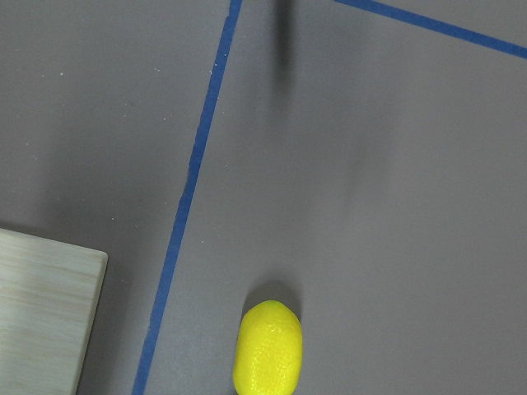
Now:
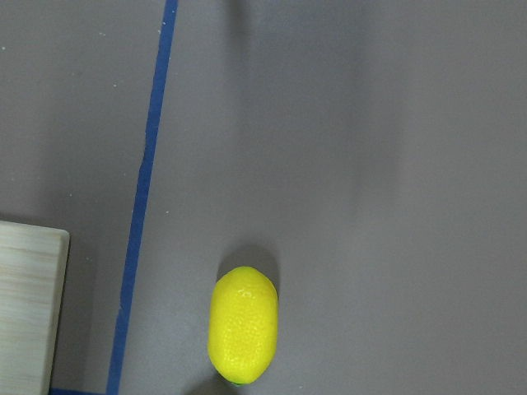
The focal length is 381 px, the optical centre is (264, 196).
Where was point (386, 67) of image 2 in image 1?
[417, 123]
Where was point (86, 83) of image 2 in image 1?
[136, 114]
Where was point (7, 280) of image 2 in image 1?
[46, 296]
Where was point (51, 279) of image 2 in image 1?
[88, 298]
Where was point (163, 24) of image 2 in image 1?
[215, 65]
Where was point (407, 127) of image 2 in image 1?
[431, 180]
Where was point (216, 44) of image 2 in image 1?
[262, 89]
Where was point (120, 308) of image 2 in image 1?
[150, 330]
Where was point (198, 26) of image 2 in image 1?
[247, 70]
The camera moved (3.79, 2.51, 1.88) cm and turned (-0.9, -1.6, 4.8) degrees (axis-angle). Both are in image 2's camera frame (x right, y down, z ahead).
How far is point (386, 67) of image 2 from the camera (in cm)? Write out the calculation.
In image 1: (417, 123)
Lens distortion: small
With the camera's turn undone = (417, 123) rotated by (0.9, 1.6, -4.8) degrees = (423, 103)
Disparity in x = 423 - 386 = 37 px
Pixels from centre = 423 - 264 = 159 px
Depth = (focal length * move right - pixels from centre * move ahead) / disparity = (381 * 3.79 - 159 * 1.88) / 37 = (1443.99 - 298.92) / 37 = 1145.07 / 37 = 30.9 cm
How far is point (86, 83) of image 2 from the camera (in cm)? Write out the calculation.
In image 1: (136, 114)
Lens distortion: small
With the camera's turn undone = (136, 114) rotated by (0.9, 1.6, -4.8) degrees = (141, 119)
Disparity in x = 141 - 86 = 55 px
Pixels from centre = 141 - 264 = -123 px
Depth = (focal length * move right - pixels from centre * move ahead) / disparity = (381 * 3.79 - (-123) * 1.88) / 55 = (1443.99 - (-231.24)) / 55 = 1675.23 / 55 = 30.5 cm
